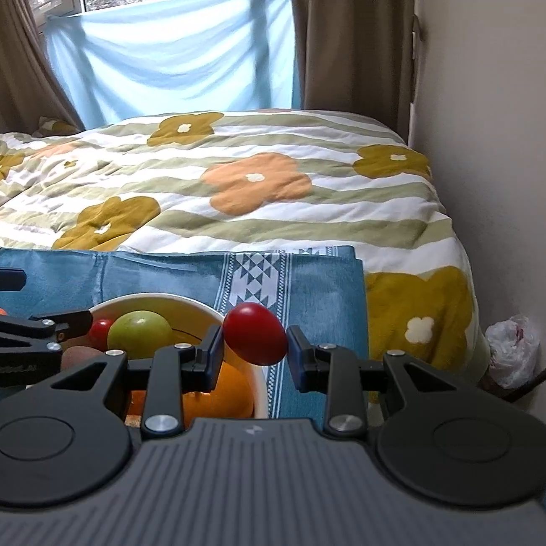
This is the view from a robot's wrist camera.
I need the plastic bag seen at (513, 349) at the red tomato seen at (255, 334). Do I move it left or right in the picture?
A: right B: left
B

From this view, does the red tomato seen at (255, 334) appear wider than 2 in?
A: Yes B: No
B

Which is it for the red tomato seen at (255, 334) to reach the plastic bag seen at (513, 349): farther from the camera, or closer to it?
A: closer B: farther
B

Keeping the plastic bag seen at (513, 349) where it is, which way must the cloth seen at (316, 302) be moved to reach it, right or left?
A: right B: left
A

